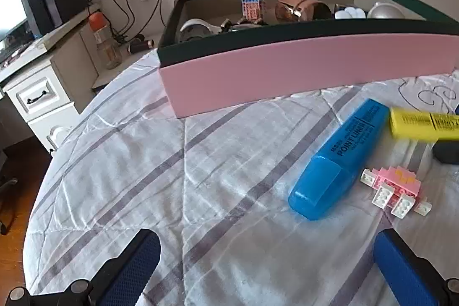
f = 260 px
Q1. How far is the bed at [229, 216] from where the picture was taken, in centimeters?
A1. 12.9 cm

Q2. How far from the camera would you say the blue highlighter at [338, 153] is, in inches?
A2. 5.3 in

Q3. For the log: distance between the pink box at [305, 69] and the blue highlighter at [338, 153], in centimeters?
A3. 8.2 cm

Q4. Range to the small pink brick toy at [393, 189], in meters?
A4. 0.113 m

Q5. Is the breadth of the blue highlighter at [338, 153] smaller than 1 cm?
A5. no

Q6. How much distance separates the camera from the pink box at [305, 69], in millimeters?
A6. 185 mm

